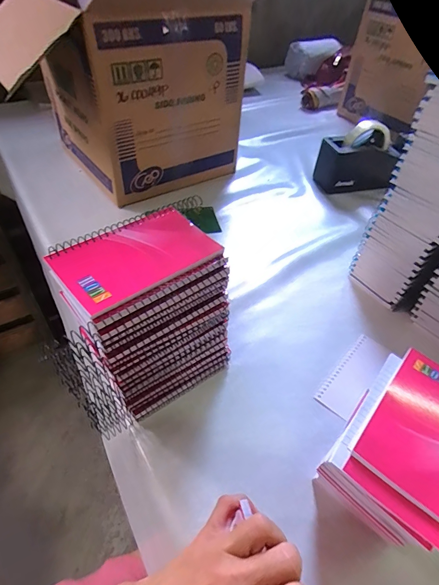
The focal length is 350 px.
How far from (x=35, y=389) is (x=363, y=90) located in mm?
1398

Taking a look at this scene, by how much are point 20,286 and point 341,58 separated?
1.267 m

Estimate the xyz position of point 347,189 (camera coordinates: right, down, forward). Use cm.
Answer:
(26.2, -21.1, 70.7)

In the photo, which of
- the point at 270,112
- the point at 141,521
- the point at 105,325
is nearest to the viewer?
the point at 105,325

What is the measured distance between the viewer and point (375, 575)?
0.293 m

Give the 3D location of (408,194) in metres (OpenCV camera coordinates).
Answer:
(0.233, -0.120, 0.424)

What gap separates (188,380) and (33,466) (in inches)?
39.27

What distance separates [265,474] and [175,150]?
535mm

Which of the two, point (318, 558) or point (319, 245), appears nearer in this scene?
point (318, 558)

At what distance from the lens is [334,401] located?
1.310ft

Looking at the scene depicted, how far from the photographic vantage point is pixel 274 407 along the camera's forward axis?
39.3 centimetres

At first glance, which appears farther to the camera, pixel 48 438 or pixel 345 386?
pixel 48 438

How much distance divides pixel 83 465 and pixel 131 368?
0.965 metres

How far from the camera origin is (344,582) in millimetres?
289

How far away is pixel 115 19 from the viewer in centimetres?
46.2

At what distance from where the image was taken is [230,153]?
2.341ft

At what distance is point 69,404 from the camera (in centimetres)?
116.7

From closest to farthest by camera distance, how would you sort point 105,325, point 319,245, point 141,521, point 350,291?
point 105,325 < point 141,521 < point 350,291 < point 319,245

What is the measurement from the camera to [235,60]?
592mm

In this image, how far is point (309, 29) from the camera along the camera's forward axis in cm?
136.9

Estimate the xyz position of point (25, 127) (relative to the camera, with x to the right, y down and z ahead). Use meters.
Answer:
(-0.459, -0.390, 0.815)

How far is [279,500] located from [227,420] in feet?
0.294

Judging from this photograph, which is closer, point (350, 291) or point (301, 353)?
point (301, 353)
